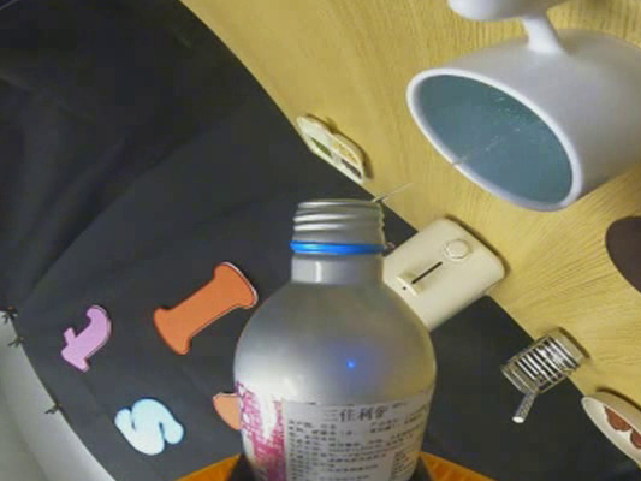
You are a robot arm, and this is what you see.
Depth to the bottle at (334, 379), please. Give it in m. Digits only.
0.090
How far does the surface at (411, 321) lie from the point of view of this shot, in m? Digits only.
0.107
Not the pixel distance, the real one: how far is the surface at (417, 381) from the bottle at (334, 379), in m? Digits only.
0.025
